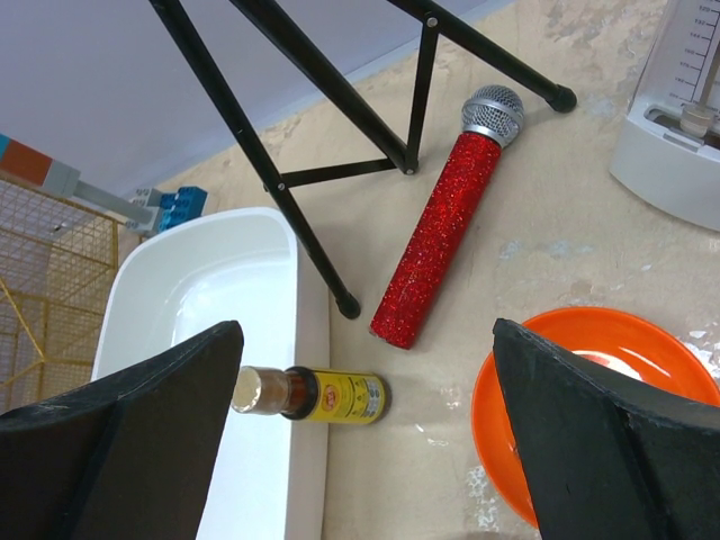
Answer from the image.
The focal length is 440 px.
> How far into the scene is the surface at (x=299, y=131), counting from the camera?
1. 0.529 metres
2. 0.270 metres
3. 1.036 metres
1.
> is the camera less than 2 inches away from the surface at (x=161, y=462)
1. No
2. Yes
1.
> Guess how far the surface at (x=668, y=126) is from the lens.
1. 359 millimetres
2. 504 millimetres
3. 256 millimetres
3.
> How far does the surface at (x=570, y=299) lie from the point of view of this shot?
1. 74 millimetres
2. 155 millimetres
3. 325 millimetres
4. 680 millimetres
3.
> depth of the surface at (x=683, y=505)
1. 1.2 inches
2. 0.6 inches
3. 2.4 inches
3.
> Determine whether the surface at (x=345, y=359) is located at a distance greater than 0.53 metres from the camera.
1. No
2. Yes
1.
